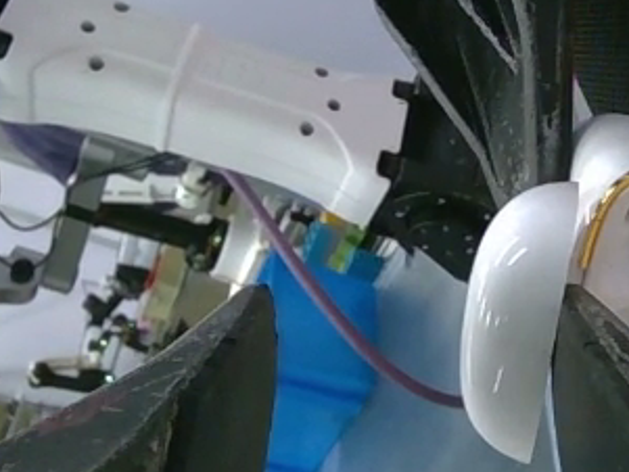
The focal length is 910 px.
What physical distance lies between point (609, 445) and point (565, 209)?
0.046m

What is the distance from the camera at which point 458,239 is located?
462 mm

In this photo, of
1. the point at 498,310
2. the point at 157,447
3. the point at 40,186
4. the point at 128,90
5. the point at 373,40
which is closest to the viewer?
the point at 157,447

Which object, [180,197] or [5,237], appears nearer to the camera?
[5,237]

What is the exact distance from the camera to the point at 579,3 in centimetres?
18.4

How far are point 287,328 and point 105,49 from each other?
1.489 feet

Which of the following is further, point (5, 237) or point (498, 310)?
point (5, 237)

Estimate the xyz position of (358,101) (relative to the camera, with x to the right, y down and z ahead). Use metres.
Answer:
(0.023, -0.068, 0.455)

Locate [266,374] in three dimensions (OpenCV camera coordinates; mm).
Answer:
(-7, 20, 138)

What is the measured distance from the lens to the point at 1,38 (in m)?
0.420

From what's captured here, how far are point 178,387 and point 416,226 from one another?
0.361 metres

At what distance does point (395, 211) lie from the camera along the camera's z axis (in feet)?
1.508

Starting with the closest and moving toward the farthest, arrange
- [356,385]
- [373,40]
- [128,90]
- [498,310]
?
[498,310] → [128,90] → [373,40] → [356,385]

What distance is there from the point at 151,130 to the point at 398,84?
0.412 feet

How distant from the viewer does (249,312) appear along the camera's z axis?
12.8 cm

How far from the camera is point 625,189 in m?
0.139

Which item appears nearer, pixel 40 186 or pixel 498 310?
pixel 498 310

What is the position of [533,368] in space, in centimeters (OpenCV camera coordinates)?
(3.3, 2.0, 13.5)

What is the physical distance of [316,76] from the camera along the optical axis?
0.457 m

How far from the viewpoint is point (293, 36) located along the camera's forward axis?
2.576ft

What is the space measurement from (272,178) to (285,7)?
0.340 metres

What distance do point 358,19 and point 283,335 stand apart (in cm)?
29.2

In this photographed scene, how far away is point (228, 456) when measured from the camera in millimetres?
112
